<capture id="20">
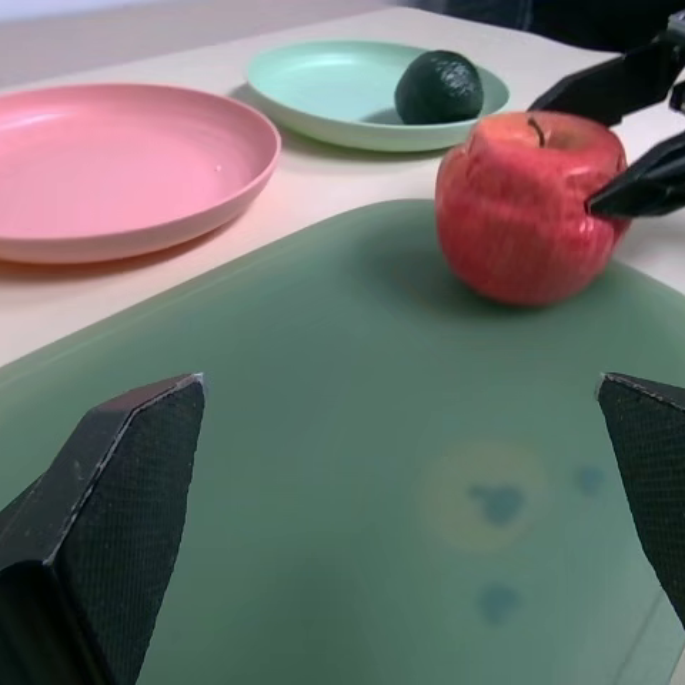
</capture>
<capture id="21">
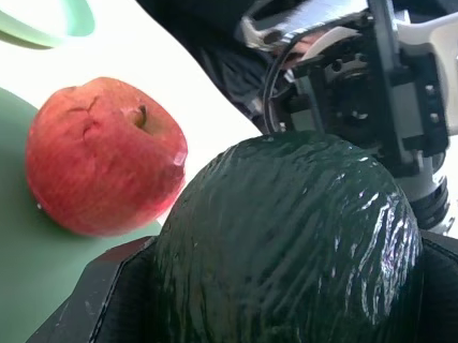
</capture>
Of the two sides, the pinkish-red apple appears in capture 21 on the left.
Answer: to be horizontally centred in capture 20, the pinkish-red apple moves left.
